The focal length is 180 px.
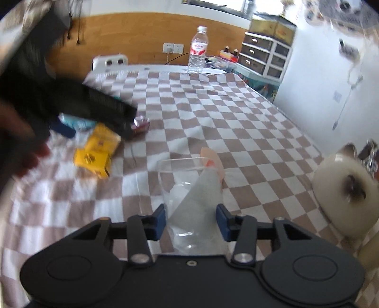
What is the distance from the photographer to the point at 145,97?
0.438 metres

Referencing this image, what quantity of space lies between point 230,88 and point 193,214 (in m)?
0.591

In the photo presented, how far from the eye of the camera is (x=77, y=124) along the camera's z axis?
0.271m

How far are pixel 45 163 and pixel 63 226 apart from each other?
13.5 cm

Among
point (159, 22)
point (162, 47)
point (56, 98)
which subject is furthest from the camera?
point (162, 47)

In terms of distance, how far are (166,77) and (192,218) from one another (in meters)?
0.569

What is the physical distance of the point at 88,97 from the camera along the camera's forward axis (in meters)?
0.121

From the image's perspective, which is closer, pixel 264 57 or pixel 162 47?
pixel 264 57

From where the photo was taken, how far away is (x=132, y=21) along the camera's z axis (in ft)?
3.072

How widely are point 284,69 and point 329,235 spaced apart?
121.8 cm

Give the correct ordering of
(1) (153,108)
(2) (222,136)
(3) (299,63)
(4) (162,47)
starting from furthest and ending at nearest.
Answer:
(4) (162,47) > (3) (299,63) > (1) (153,108) > (2) (222,136)

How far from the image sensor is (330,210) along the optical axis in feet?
0.751

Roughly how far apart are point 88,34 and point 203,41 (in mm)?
1029

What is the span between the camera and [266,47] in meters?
0.897

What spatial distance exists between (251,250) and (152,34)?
1482 mm

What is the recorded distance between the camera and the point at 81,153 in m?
0.207

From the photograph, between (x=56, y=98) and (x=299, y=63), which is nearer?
(x=56, y=98)

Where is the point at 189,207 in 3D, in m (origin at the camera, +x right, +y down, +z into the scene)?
(-0.003, 0.031, 0.125)

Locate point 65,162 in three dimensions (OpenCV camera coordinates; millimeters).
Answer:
(-206, -3, 230)

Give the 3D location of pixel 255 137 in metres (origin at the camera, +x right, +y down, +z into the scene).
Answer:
(0.139, -0.060, 0.376)

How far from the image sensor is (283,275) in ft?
0.143

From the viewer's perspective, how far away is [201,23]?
1103 millimetres

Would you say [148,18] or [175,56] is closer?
[148,18]
